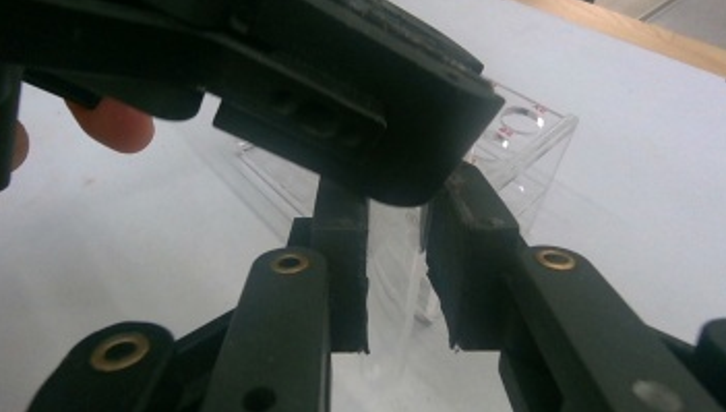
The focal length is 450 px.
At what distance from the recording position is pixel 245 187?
0.252m

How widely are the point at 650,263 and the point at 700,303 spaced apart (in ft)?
0.085

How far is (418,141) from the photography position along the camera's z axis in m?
0.094

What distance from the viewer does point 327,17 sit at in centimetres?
8.7

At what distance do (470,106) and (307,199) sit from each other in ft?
0.542

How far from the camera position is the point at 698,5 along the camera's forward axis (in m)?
2.100

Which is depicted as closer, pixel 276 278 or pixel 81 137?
pixel 276 278

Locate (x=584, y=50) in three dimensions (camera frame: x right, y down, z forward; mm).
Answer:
(181, -127, 363)

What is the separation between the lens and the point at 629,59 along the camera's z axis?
35.6 cm

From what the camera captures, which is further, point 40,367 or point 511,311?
point 40,367

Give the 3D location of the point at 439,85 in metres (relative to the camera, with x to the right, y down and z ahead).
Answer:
(0.015, -0.023, 0.088)

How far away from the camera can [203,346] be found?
0.069 m

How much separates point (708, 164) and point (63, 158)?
38.9cm

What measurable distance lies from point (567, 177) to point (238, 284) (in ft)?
0.633

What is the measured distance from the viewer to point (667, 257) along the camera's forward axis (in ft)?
0.739

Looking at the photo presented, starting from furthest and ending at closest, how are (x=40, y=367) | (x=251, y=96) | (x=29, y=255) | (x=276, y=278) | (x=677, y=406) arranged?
1. (x=29, y=255)
2. (x=40, y=367)
3. (x=251, y=96)
4. (x=276, y=278)
5. (x=677, y=406)

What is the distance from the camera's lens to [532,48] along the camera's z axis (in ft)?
1.191

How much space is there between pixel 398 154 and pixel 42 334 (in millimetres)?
185

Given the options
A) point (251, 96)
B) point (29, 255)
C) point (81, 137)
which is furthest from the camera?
point (81, 137)

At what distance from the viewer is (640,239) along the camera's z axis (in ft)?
0.765

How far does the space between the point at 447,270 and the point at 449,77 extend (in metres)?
0.038

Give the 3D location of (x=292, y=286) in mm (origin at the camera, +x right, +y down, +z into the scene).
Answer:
(-10, 12, 67)
